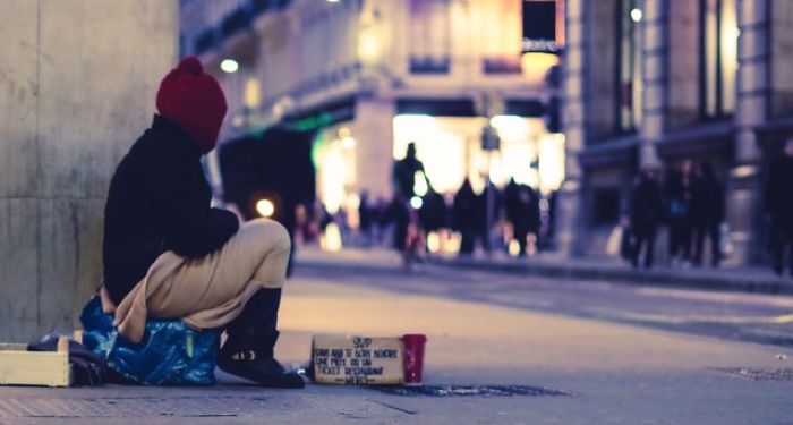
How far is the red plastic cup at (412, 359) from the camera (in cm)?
947.7
